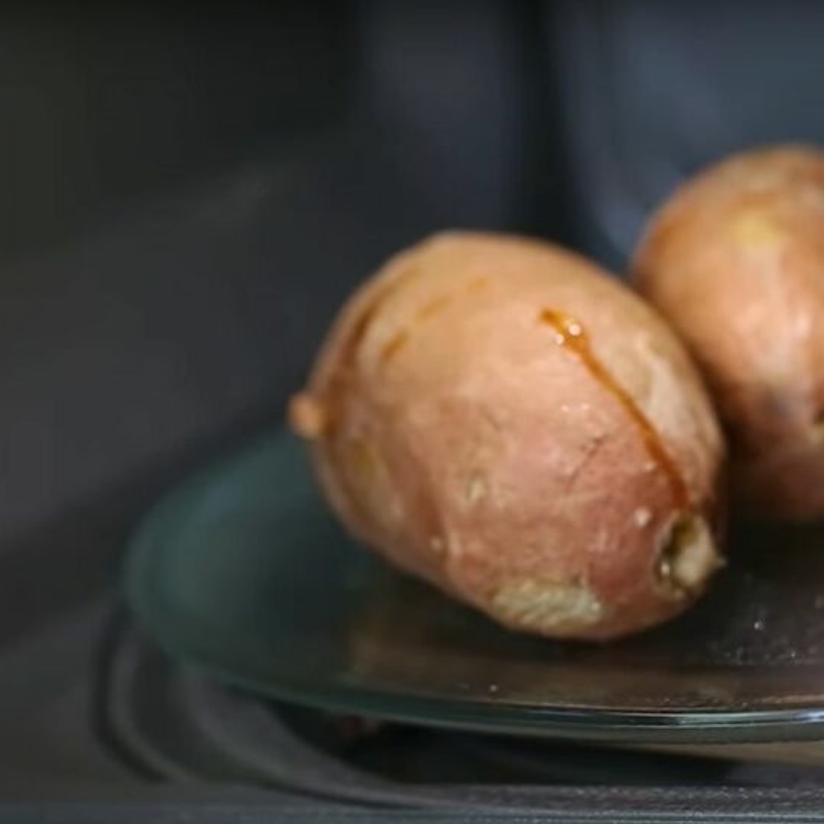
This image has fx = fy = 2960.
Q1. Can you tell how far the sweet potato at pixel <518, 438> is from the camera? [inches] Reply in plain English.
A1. Somewhere near 20.8 inches.

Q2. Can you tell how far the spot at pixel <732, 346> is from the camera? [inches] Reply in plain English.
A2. Somewhere near 22.3 inches.

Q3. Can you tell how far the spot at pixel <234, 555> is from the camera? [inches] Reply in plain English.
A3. Somewhere near 23.8 inches.

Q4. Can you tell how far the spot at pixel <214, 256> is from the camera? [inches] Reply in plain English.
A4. Somewhere near 26.7 inches.

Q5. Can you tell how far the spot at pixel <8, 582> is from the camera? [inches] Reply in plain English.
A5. Somewhere near 23.7 inches.

